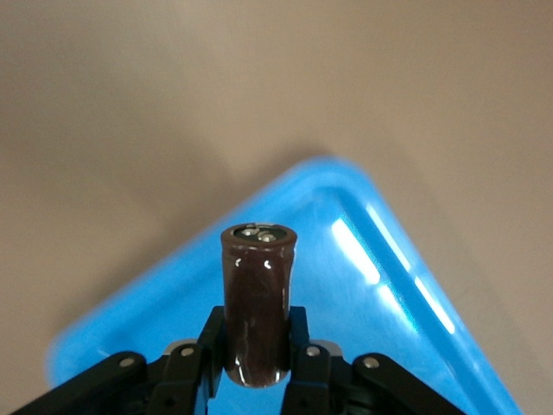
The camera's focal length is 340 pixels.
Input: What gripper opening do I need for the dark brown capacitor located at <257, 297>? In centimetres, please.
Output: 2.6
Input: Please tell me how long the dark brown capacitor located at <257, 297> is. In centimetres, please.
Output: 6.6
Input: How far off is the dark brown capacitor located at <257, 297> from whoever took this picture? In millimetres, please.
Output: 128
